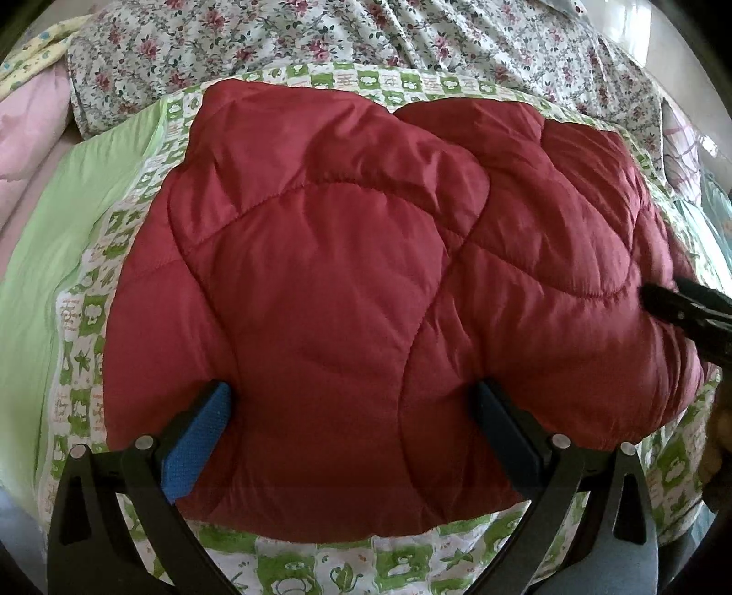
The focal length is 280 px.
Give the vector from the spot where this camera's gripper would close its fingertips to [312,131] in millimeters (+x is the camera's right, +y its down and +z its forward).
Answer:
(-23, -130, 8)

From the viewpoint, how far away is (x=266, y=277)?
0.10 meters

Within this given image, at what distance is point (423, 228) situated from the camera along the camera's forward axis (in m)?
0.11

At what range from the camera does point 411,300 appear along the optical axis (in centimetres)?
9.8

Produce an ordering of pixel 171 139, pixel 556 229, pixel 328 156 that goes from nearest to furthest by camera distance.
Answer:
pixel 556 229
pixel 328 156
pixel 171 139

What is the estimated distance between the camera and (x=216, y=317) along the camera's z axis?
4.05 inches

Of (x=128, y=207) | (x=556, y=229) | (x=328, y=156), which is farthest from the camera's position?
(x=128, y=207)

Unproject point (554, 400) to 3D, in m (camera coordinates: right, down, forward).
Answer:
(0.081, 0.040, 0.086)

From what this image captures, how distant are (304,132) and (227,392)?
0.14 m

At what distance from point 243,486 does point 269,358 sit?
5.2 cm

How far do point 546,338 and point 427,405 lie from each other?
0.174 feet

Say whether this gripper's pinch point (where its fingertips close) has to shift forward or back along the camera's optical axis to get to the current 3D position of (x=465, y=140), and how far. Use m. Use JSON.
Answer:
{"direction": "forward", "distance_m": 0.026}

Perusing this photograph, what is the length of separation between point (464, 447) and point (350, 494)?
44 millimetres

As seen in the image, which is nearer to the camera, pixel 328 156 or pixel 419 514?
pixel 419 514

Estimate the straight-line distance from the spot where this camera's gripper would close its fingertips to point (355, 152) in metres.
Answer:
0.11

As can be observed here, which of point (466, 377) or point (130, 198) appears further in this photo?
point (130, 198)

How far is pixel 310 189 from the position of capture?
124 mm

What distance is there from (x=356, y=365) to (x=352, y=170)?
0.303ft

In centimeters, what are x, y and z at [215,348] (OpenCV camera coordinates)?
(-5.3, 1.9, 9.9)

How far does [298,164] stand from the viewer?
13.2 centimetres

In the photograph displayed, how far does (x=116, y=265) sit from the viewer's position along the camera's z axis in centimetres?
21.9

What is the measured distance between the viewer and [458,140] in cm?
15.9

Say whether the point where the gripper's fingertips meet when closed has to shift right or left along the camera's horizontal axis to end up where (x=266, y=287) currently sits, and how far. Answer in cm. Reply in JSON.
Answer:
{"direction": "left", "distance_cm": 3.1}

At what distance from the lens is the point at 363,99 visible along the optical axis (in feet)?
0.55

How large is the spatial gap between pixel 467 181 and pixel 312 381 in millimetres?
118

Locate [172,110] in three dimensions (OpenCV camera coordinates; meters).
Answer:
(-0.343, -0.360, 0.362)

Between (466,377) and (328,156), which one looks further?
(328,156)
